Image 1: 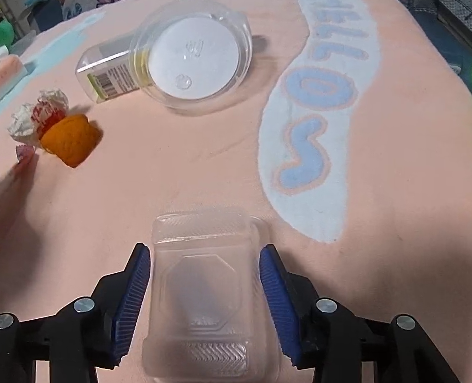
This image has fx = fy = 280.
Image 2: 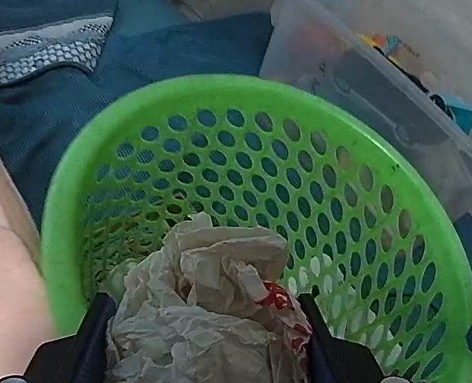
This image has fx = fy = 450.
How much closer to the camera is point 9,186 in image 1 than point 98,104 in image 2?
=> 44.2 cm
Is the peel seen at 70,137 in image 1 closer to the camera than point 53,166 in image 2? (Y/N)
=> Y
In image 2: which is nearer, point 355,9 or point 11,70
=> Point 11,70
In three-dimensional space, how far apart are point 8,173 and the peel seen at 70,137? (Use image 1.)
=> 10.8 cm
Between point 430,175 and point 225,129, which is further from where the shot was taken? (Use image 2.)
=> Point 430,175
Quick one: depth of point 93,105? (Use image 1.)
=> 24.7 cm
